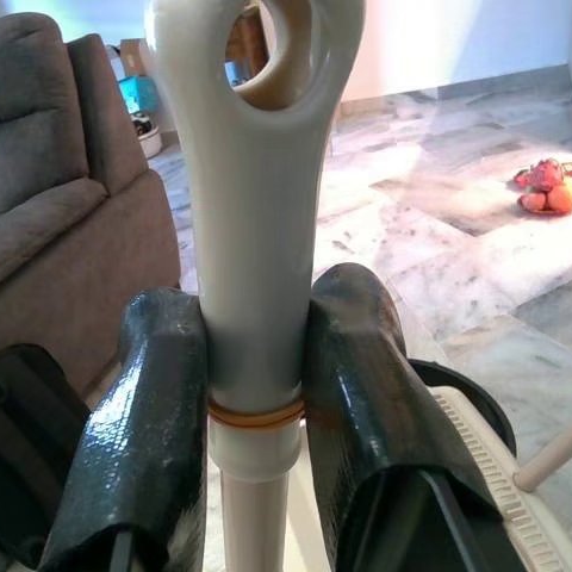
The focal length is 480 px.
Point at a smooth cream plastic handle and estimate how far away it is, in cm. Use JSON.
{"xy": [254, 137], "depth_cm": 6.4}
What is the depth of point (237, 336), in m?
0.085
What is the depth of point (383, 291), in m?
0.107
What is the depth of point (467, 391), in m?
0.683
